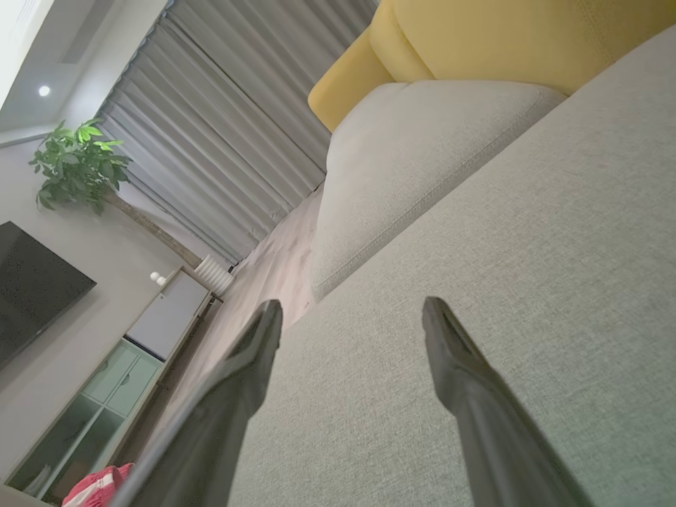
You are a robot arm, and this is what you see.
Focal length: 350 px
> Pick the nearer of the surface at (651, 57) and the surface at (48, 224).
The closer one is the surface at (651, 57).
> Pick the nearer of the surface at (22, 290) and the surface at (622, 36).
The closer one is the surface at (622, 36).
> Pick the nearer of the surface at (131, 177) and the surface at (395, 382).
The closer one is the surface at (395, 382).
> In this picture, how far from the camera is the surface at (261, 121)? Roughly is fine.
Roughly 3.5 meters from the viewpoint.
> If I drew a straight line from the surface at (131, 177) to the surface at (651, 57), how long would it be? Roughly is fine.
It comes to 4.4 meters.
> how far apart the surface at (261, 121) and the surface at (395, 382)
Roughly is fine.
Roughly 3.7 meters.
